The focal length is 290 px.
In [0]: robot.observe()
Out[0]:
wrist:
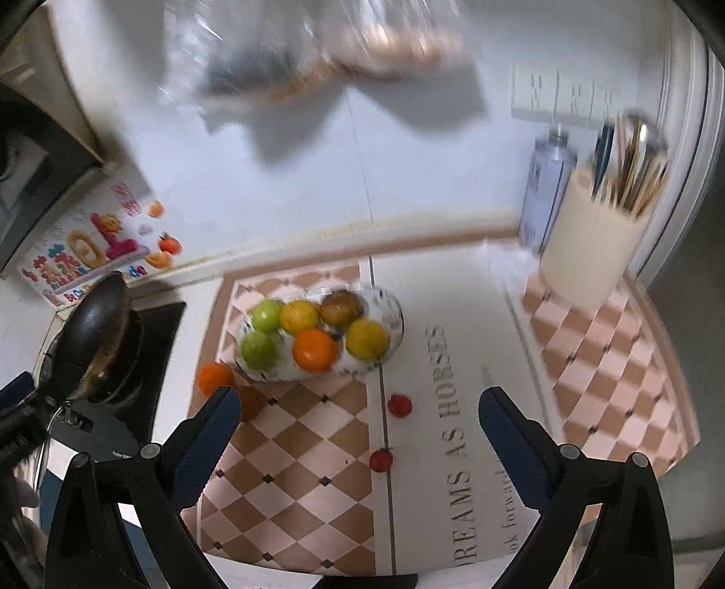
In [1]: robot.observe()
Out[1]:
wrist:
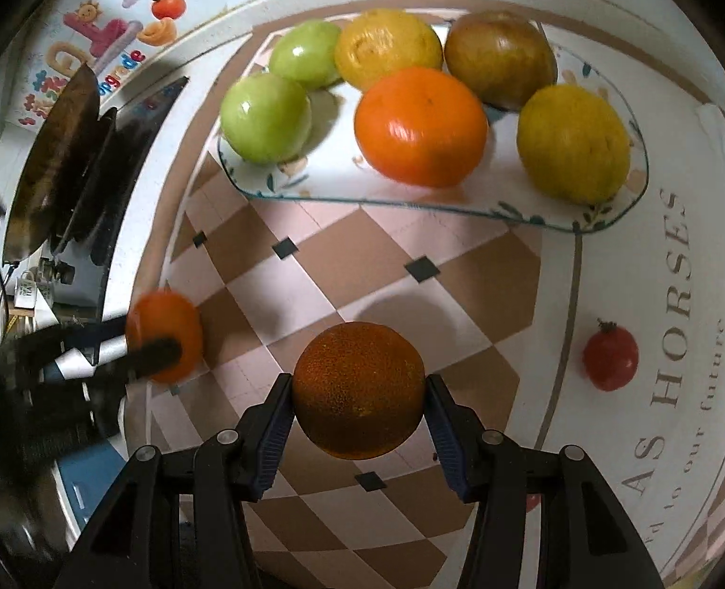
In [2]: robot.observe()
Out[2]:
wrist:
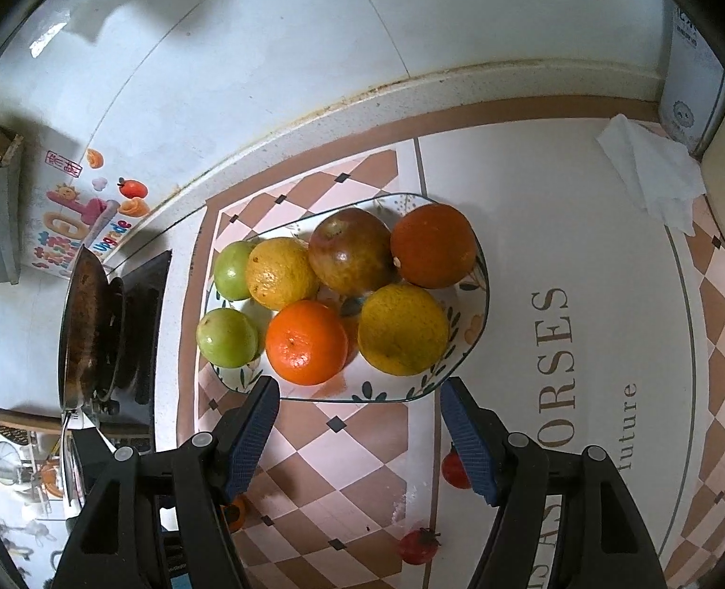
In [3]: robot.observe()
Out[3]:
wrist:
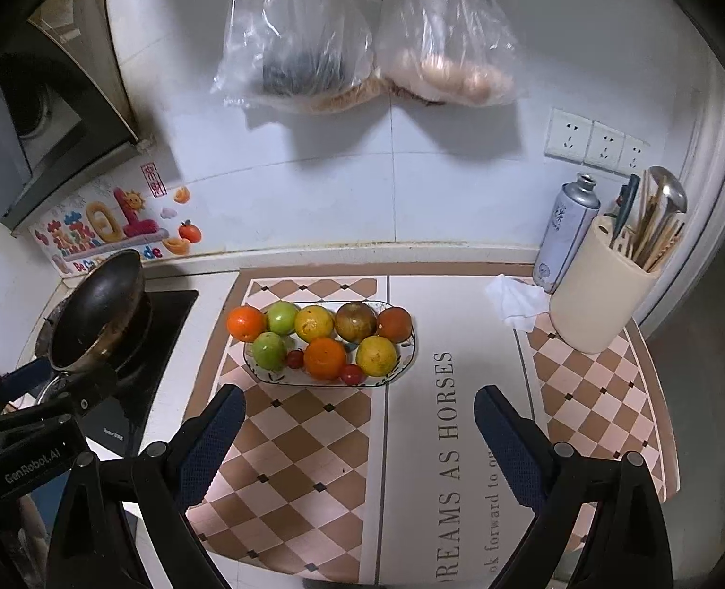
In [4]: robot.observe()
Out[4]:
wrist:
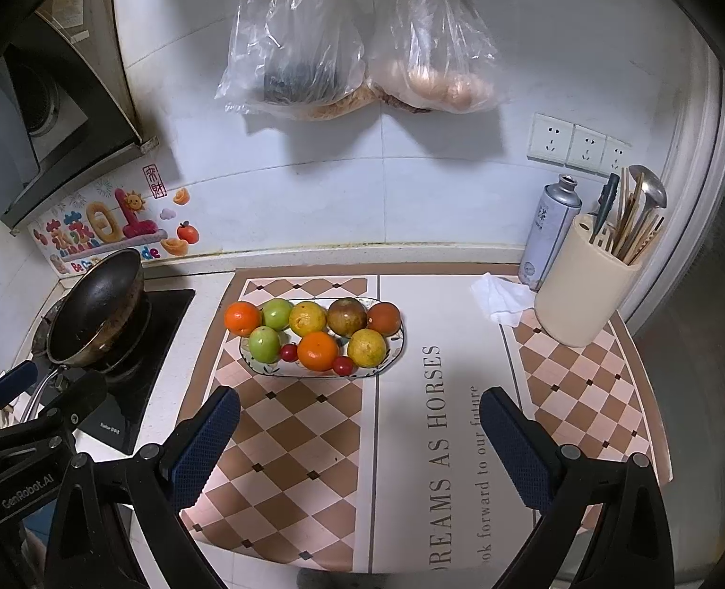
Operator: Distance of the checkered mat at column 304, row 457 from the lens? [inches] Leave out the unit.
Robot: 13.8
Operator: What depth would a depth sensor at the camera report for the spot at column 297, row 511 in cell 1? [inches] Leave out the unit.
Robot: 5.7
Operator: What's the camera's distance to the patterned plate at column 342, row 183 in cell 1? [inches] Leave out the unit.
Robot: 5.9
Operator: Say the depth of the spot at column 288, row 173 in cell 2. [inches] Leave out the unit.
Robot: 12.9
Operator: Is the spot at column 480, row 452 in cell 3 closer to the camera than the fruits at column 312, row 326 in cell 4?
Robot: Yes.
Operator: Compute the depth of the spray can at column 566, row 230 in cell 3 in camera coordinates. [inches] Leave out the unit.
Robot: 15.8
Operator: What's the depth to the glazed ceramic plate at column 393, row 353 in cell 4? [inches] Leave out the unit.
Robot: 17.2
